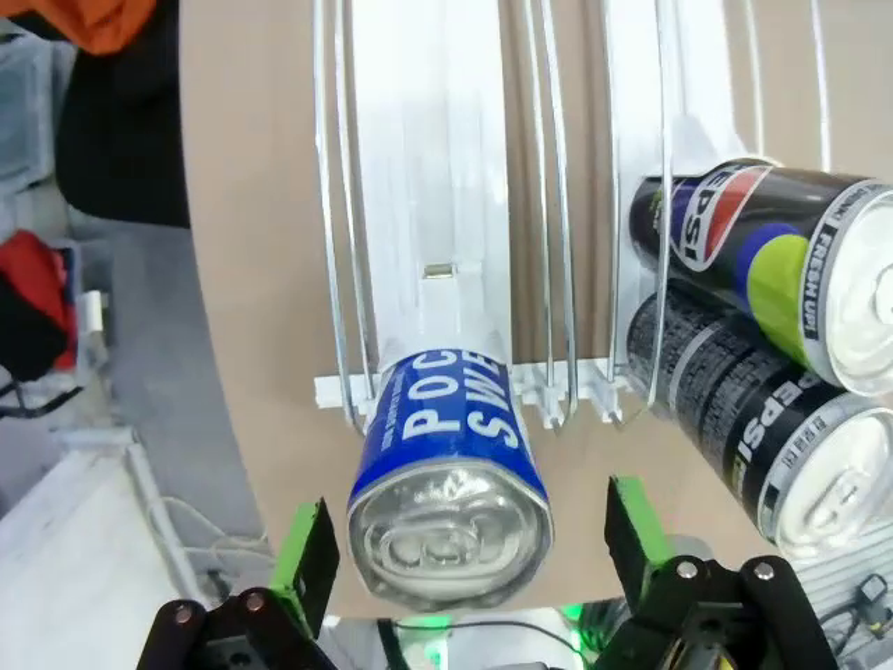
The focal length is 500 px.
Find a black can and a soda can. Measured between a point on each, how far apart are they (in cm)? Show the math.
Black can: pixel (758, 415), depth ≈ 13.1 cm
Soda can: pixel (448, 505), depth ≈ 11.1 cm
Offset in the image plane ≈ 9.3 cm
Depth offset = 13.1 - 11.1 = 2.0 cm
Straight-line distance = √(offset in the image plane² + depth offset²) = √(9.3² + 2.0²) = 9.5 cm
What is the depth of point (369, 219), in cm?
22.2
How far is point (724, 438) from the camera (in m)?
0.144
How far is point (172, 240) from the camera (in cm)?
110.0
